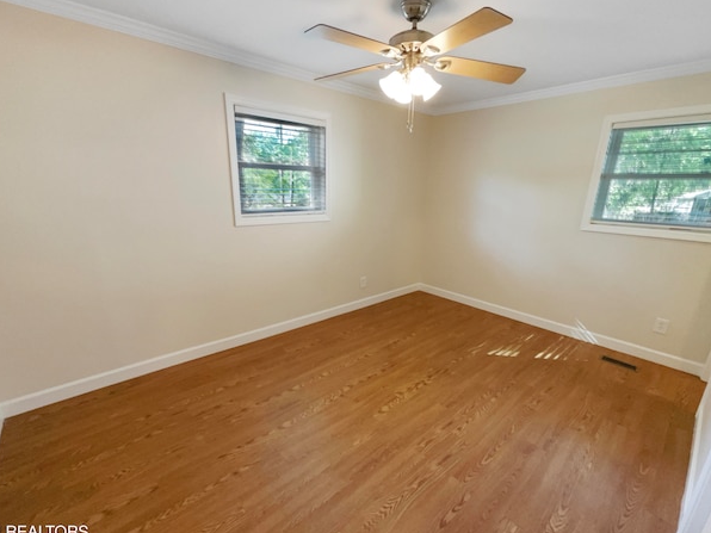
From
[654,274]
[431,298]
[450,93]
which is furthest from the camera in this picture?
[431,298]

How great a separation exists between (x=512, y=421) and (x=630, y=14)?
7.81 feet

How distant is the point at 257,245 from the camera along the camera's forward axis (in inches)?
110

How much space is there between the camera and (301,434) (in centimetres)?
184

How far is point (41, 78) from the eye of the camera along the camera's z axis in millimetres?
1725

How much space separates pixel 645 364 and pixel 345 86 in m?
3.62

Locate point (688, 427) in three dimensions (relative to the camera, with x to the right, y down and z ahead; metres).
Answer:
(2.08, 1.01, 2.01)

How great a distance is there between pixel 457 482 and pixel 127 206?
8.40ft

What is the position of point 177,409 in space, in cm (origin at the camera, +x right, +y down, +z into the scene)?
(-116, 92, 201)

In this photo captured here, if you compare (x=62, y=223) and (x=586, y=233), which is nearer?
(x=62, y=223)

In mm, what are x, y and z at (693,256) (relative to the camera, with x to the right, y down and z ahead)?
(2615, -73, 2512)

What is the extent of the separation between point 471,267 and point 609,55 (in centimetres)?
224

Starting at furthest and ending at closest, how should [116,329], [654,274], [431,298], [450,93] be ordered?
[431,298] → [450,93] → [654,274] → [116,329]

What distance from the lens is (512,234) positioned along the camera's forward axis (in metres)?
3.49

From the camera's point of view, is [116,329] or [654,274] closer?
[116,329]

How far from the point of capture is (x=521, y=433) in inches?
75.3

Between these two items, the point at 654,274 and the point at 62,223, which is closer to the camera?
the point at 62,223

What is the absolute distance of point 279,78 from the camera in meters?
2.63

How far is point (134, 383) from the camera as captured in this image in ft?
7.36

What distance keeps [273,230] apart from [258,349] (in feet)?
3.53

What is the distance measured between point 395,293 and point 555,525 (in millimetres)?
2933

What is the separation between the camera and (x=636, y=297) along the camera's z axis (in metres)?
2.80

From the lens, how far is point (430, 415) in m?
2.04
